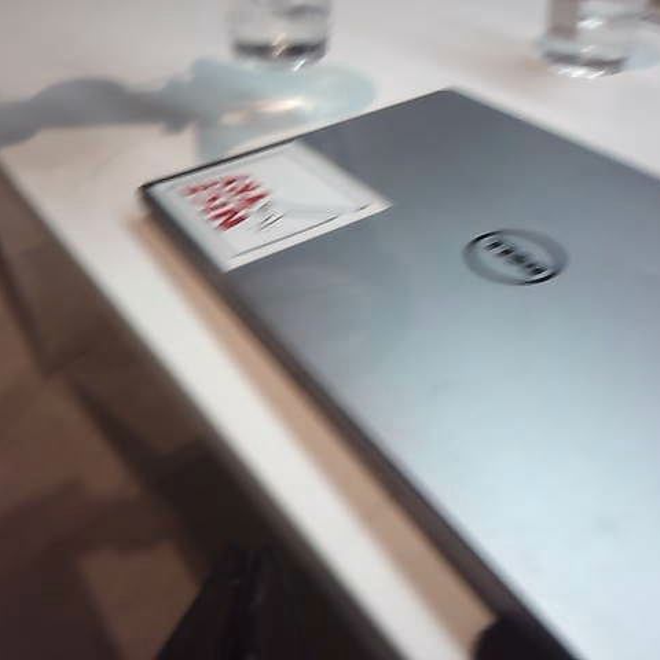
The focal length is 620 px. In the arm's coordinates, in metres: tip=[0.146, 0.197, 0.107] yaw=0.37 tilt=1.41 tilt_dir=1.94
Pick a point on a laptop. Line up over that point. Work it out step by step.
Laptop: at (512, 312)
Spot straight below the gripper: below the picture
Offset right in the picture ≈ 0.086 m
Offset up in the picture ≈ 0.145 m
Picture right, in the arm's axes = (cos(yaw), sin(yaw)) = (cos(0.37), sin(0.37)) = (0.932, 0.362)
Picture up, in the arm's axes = (-sin(yaw), cos(yaw)) = (-0.362, 0.932)
Move = offset right × picture right + offset up × picture up = 0.086 × (0.932, 0.362) + 0.145 × (-0.362, 0.932) = (0.028, 0.166) m
Target = tip + move = (0.146, 0.197) + (0.028, 0.166) = (0.174, 0.363) m
Distance to move = √(0.028² + 0.166²) = 0.168 m
Lined up to begin with (within 0.02 m)? 0.168 ≥ 0.02, so no
